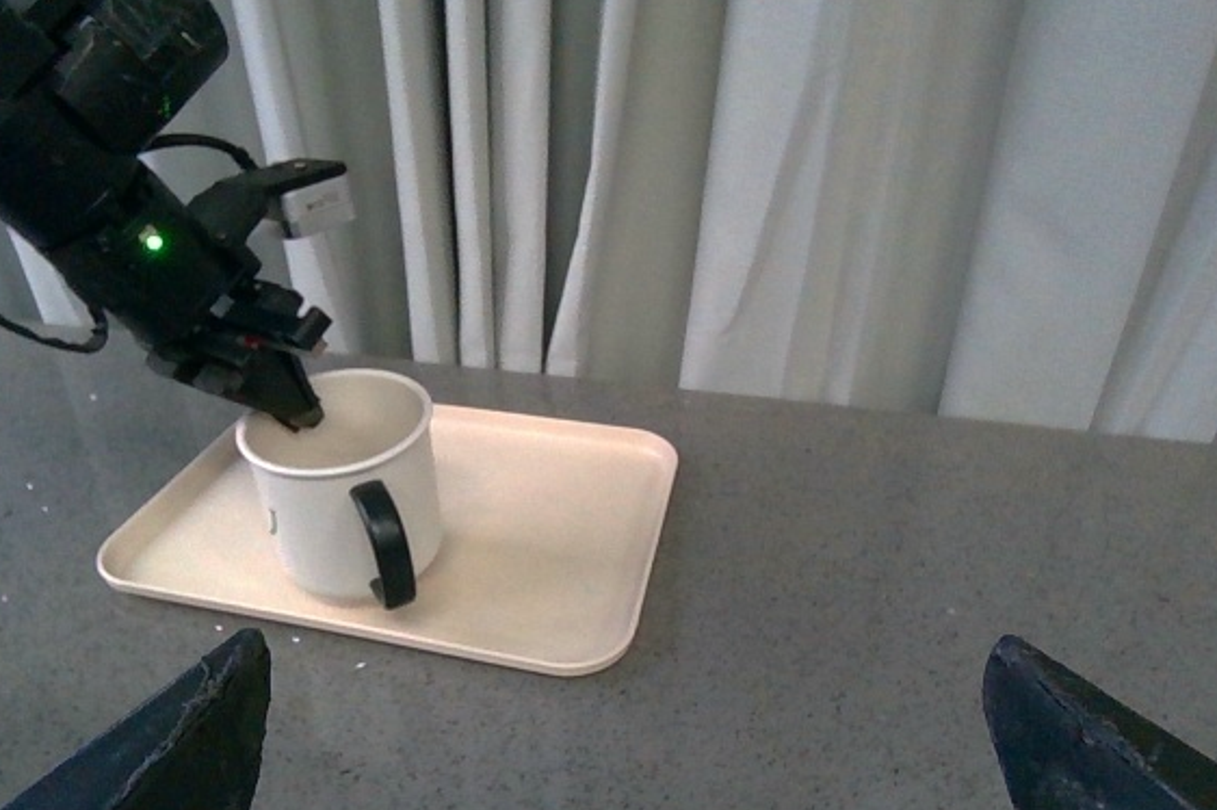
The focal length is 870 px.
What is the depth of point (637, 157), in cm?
57.8
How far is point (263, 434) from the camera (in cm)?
43.7
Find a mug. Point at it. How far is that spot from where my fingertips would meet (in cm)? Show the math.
Where the fingertips would meet: at (624, 659), depth ≈ 10.0 cm
Mug: at (347, 486), depth ≈ 39.6 cm
Ahead = object depth - fingertip depth = 39.6 - 10.0 = 29.6 cm
Right of the fingertips ≈ -10.4 cm
Down from the fingertips ≈ -1.3 cm
Total distance = √(ahead² + right² + down²) = √(29.6² + (-10.4)² + (-1.3)²) = 31.4 cm
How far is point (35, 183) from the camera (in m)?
0.315
